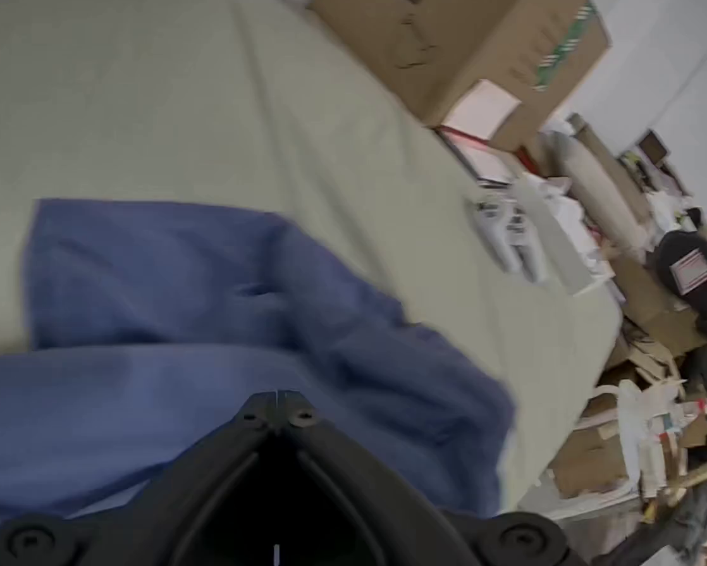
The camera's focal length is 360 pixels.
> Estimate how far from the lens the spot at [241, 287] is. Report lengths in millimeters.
about 252 mm
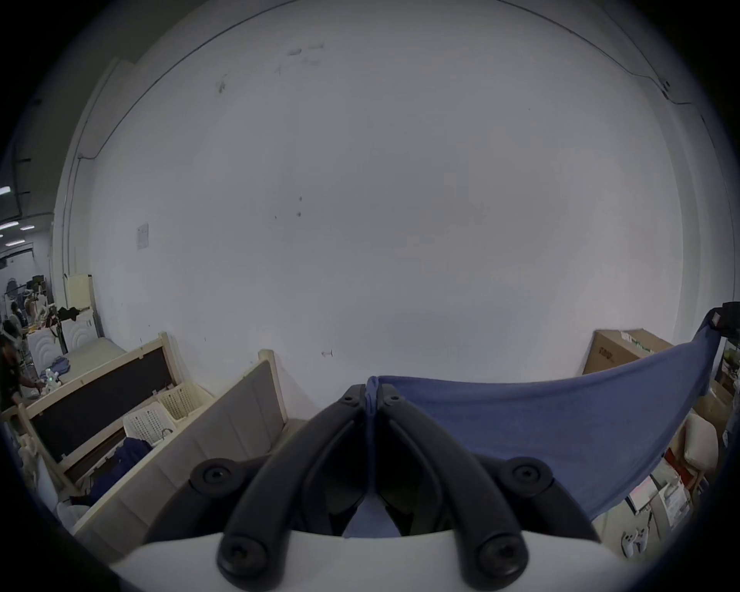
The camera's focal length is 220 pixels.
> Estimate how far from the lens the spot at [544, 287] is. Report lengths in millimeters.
about 675 mm
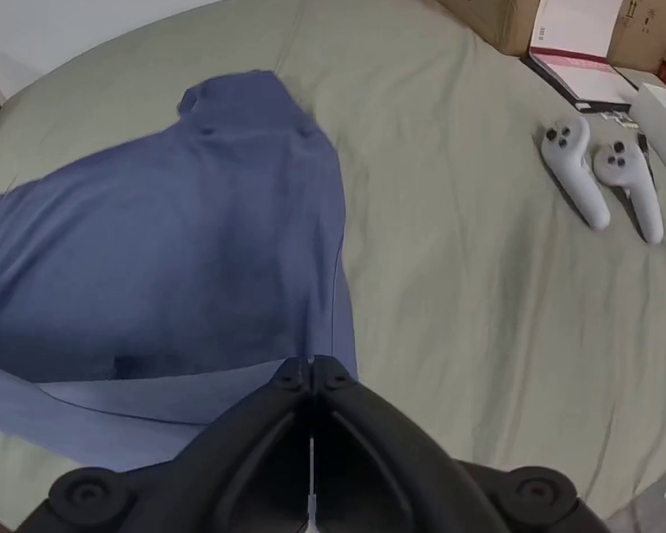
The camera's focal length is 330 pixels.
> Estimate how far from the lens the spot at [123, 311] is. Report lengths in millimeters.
about 259 mm
